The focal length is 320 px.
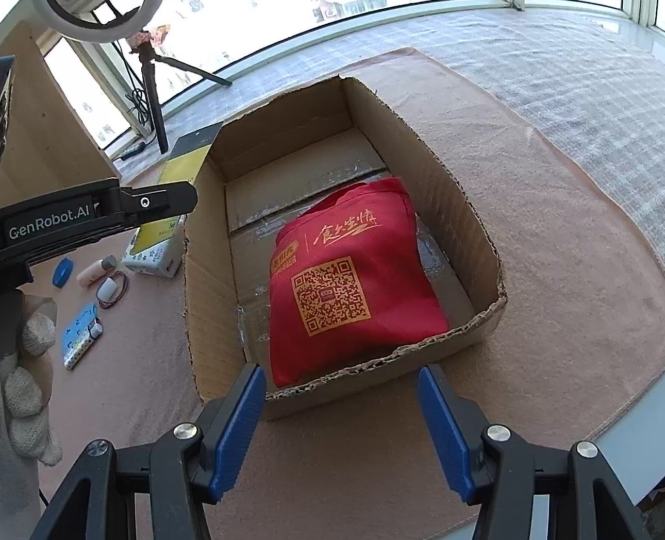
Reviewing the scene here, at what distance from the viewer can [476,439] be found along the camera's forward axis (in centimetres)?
6.9

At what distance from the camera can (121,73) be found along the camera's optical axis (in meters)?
0.414

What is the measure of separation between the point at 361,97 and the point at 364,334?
0.217 metres

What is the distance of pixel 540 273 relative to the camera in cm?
19.1

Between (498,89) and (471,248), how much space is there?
28.6 centimetres

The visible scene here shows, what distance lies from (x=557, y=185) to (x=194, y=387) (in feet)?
1.141

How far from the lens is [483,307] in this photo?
0.172 metres

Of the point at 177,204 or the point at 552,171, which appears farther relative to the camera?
the point at 552,171

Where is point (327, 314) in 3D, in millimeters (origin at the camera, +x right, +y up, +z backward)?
(-3, -23, -163)

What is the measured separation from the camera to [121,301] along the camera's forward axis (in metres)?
0.301

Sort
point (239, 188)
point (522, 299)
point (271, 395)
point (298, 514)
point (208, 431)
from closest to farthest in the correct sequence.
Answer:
point (208, 431), point (271, 395), point (298, 514), point (522, 299), point (239, 188)

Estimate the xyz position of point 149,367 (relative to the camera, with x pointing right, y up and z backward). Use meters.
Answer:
(-0.167, -0.086, -0.245)

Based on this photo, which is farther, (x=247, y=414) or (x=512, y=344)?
(x=512, y=344)

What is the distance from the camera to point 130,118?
481 millimetres

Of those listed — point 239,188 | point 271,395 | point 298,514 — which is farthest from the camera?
point 239,188

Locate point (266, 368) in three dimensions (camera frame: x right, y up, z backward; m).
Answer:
(-0.046, -0.066, -0.207)

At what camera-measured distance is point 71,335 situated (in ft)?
0.972

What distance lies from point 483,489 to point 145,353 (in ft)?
0.951

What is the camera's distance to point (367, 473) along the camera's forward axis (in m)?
0.162

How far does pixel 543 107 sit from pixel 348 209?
0.973 feet

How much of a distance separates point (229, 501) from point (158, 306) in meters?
0.191

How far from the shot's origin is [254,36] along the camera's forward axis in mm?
504

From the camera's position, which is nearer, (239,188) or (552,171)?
(552,171)
